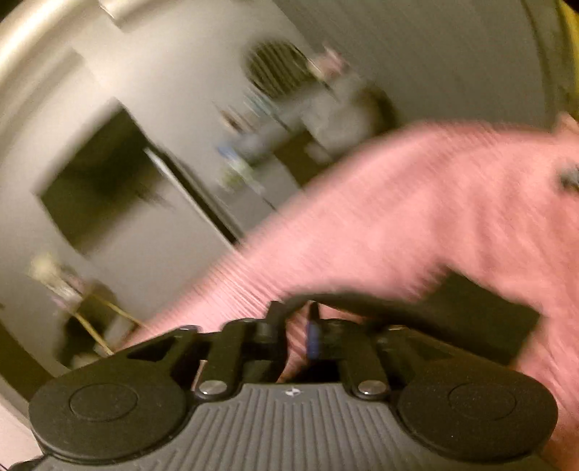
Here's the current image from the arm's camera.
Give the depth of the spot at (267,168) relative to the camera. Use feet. 4.9 ft
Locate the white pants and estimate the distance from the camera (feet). no white pants visible
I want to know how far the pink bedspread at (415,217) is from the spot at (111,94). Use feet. 6.7 ft
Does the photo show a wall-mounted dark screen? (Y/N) Y
